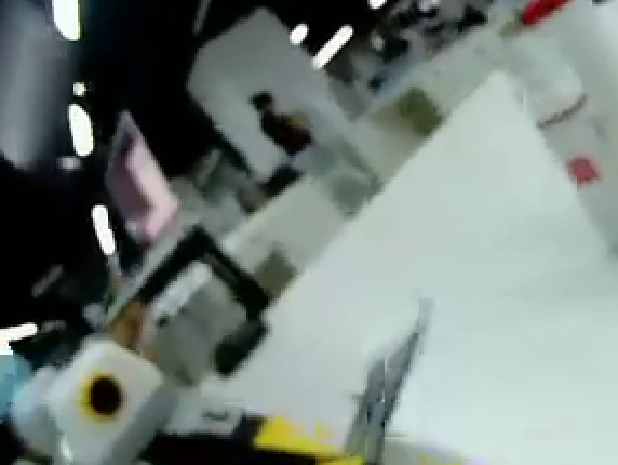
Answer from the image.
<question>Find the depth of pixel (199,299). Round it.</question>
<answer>~181 cm</answer>
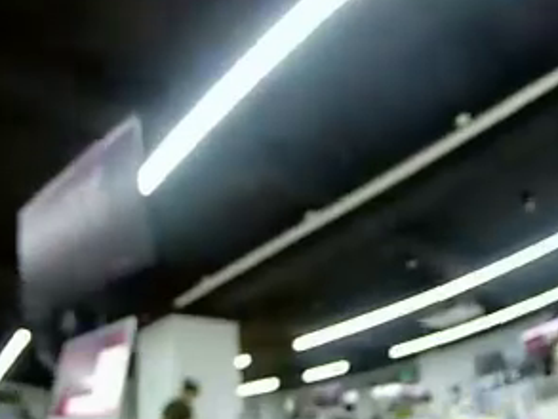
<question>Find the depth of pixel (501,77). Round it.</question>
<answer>~243 cm</answer>
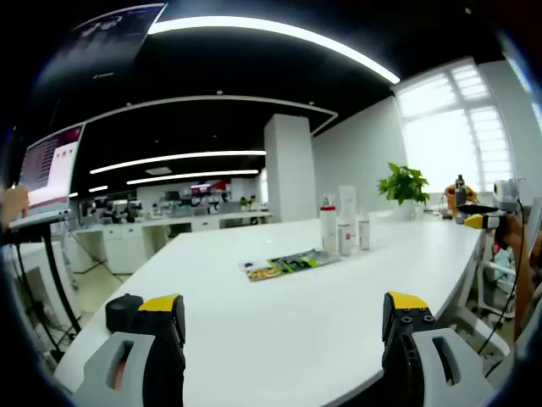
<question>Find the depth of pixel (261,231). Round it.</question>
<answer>~99 cm</answer>
